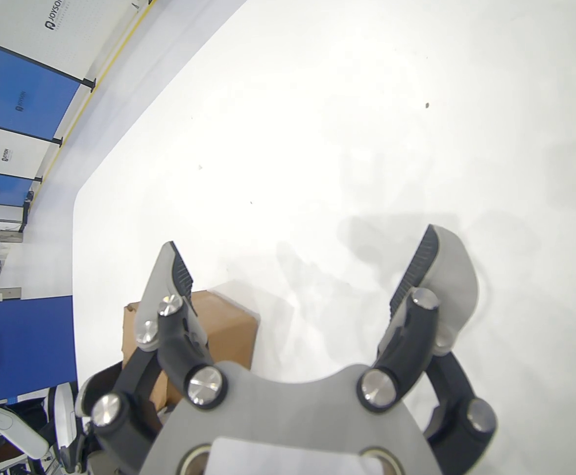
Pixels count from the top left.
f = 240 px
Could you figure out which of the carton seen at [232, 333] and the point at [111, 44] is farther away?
My answer is the point at [111, 44].
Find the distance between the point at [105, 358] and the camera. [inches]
The point at [105, 358] sits about 16.5in away.
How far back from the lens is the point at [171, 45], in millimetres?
Looks like 1812mm.
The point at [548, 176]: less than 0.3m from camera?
Yes.
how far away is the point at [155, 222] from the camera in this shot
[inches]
About 13.8in from the camera.
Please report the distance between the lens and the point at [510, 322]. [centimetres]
Somewhere near 12.8cm.
